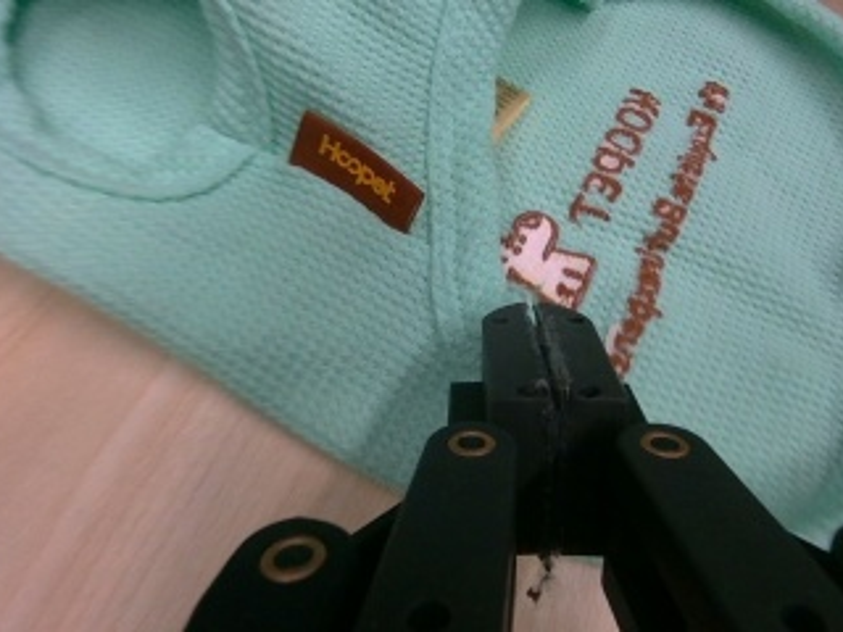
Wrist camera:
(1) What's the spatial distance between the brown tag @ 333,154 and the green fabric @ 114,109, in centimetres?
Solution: 7 cm
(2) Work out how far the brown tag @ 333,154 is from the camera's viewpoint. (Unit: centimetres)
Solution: 10 cm
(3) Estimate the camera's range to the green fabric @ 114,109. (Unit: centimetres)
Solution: 13 cm
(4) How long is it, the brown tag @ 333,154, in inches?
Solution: 1 in
